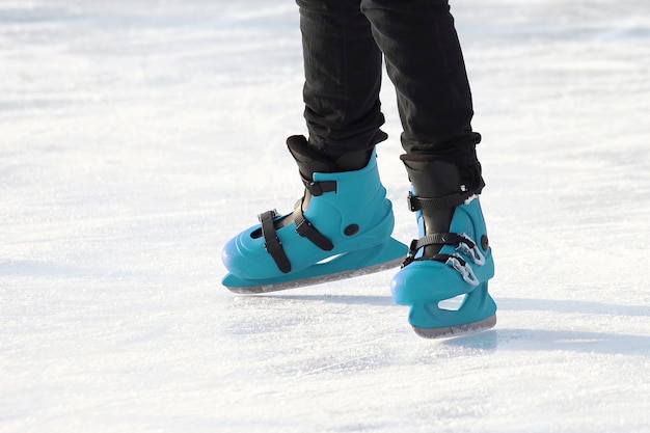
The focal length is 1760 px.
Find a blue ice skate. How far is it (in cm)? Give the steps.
Position in the image: (319, 229)
Edge pixels: (223, 283), (385, 190)
Span in pixels = √((385 - 223)² + (283 - 190)²) = 187 px
Real span ≈ 29.4 cm
Distance from the camera = focal length · real span / span in pixels = 1760 · 29.4 / 187 = 276.7 cm
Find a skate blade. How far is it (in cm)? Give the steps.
Position in the image: (325, 269)
Edge pixels: (229, 290), (406, 250)
Span in pixels = √((406 - 229)² + (290 - 250)²) = 181 px
Real span ≈ 28.7 cm
Distance from the camera = focal length · real span / span in pixels = 1760 · 28.7 / 181 = 279.1 cm
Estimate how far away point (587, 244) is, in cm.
298.8
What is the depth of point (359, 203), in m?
2.75
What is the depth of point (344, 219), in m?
2.75
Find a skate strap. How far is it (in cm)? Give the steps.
Position in the image: (443, 240)
Edge pixels: (408, 248), (476, 247)
Span in pixels = √((476 - 408)² + (248 - 247)²) = 68 px
Real span ≈ 9.7 cm
Distance from the camera = focal length · real span / span in pixels = 1760 · 9.7 / 68 = 251.1 cm
